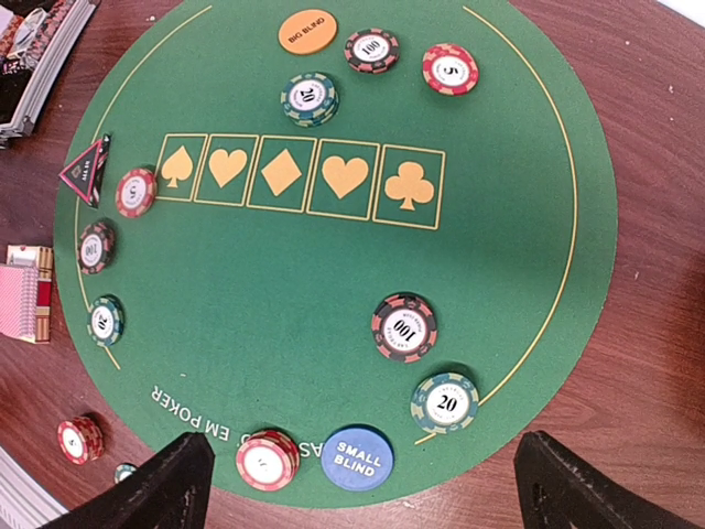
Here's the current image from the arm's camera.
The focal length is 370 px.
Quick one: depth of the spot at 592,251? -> about 228 mm
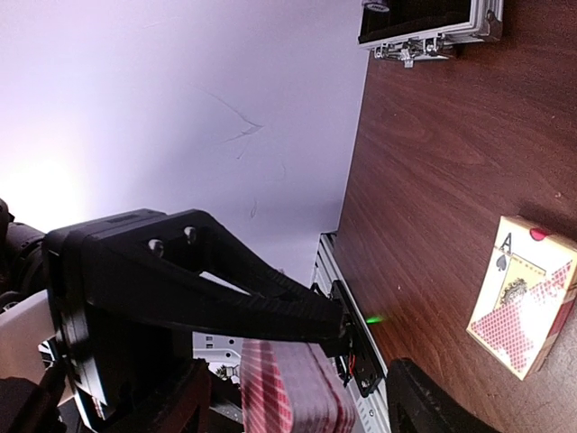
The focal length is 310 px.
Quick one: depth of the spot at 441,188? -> about 261 mm
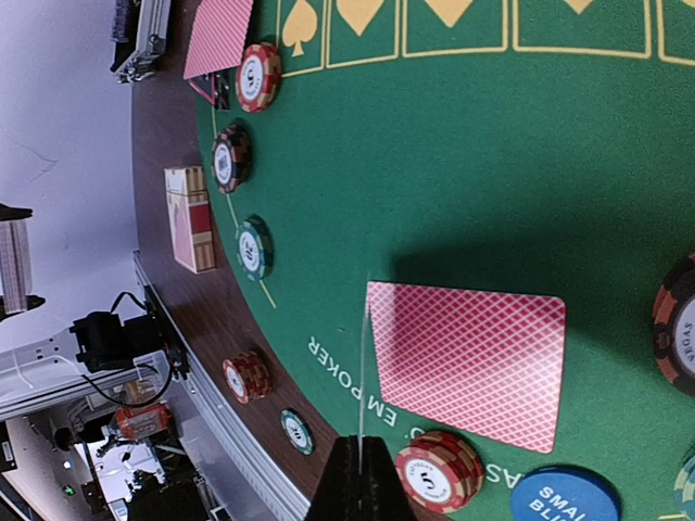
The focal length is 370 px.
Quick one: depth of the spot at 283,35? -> about 173 mm
